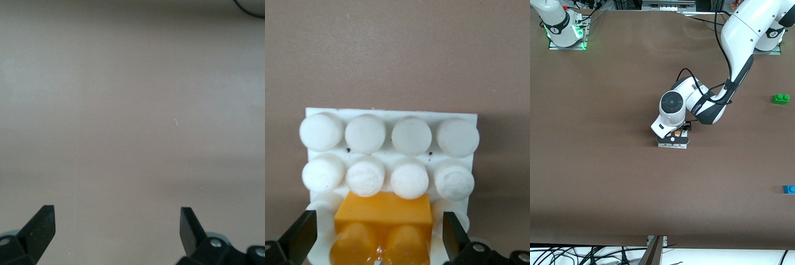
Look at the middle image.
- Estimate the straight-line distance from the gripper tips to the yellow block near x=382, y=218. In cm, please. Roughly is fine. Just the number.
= 3
